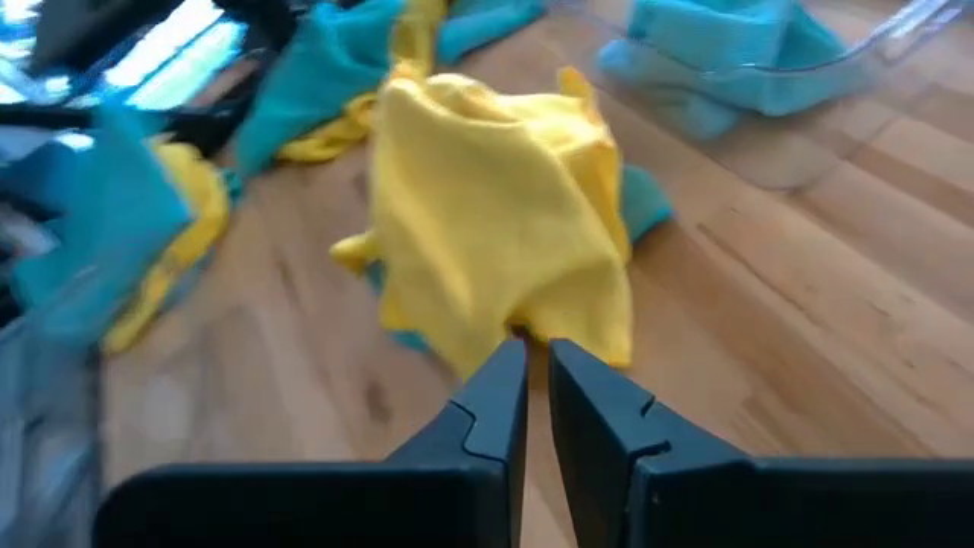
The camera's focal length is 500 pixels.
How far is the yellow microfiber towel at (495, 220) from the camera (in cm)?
30.4
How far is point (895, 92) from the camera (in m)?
0.306
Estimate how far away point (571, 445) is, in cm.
8.5
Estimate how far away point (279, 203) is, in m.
0.513
